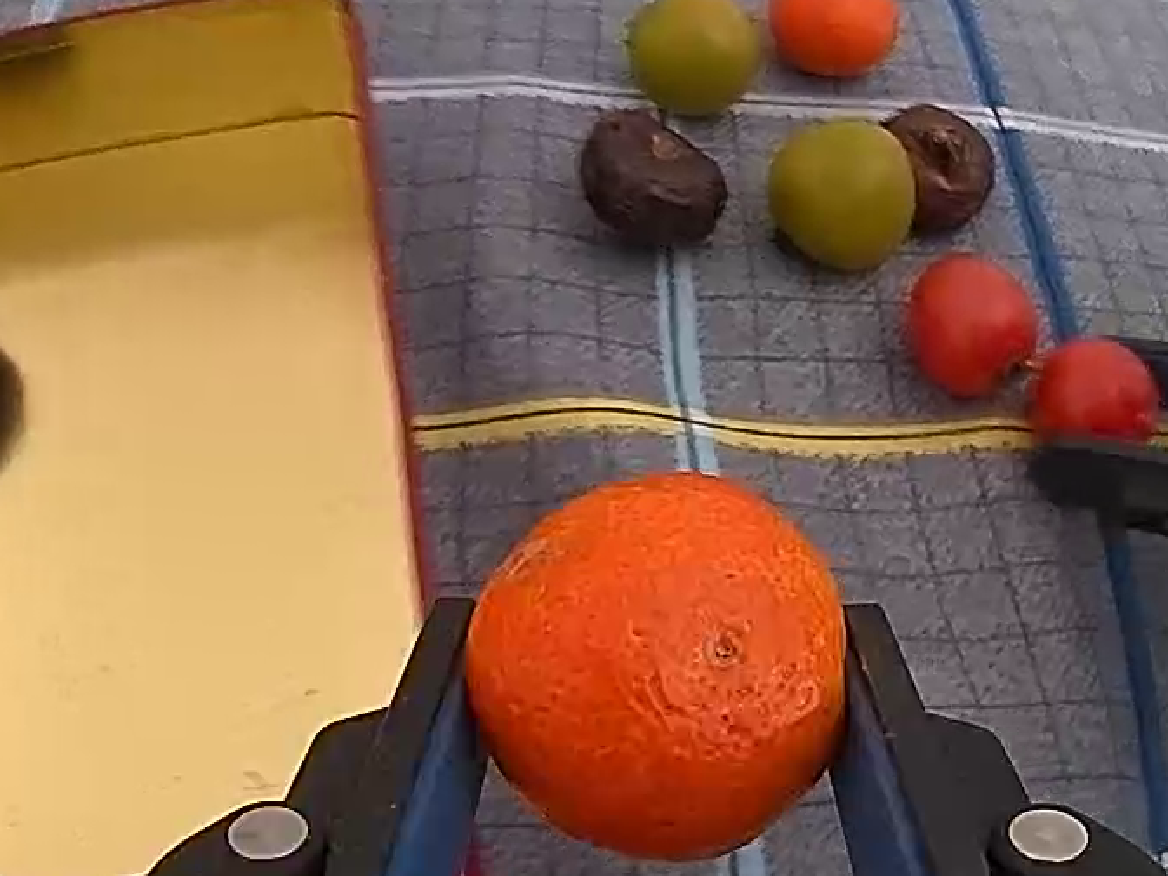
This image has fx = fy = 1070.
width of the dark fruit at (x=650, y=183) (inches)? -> 1.4 in.
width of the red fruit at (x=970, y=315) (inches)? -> 1.2 in.
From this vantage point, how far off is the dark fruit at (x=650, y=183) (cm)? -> 24.8 cm.
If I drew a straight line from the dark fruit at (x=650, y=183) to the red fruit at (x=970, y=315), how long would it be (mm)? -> 80 mm.
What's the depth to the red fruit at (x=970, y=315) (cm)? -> 23.7 cm.
